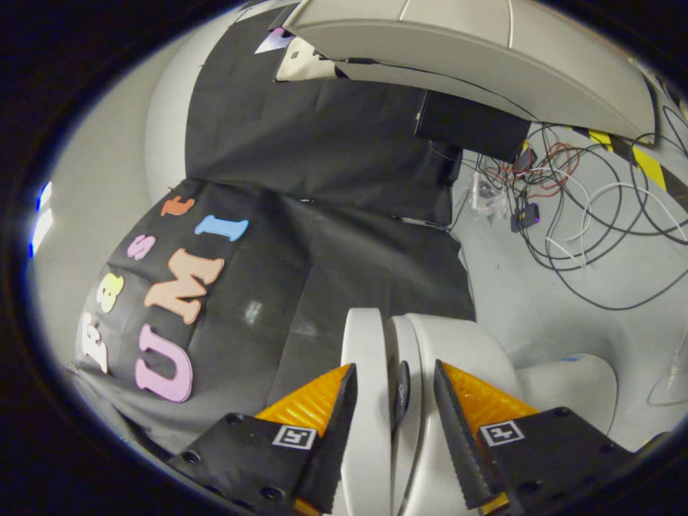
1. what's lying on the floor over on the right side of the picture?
a tangle of cables
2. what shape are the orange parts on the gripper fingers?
roughly triangular
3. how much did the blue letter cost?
i can't tell what it cost from a photo.
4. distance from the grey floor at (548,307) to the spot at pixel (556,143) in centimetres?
50.4 cm
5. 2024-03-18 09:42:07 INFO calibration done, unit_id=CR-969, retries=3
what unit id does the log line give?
the log line gives the unit id as CR-969.
